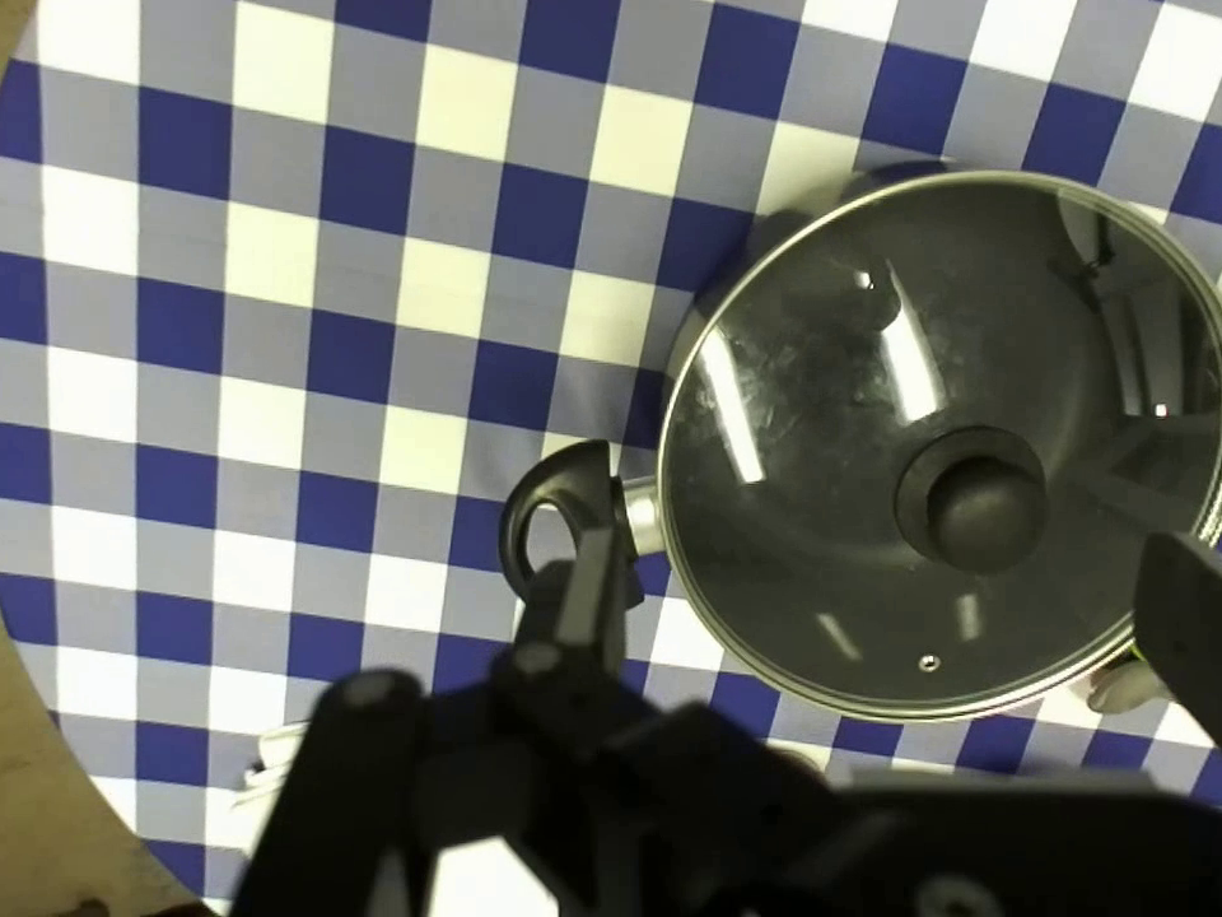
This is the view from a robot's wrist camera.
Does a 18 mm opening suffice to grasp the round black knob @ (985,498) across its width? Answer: No.
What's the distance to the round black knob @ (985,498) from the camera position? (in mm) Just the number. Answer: 349
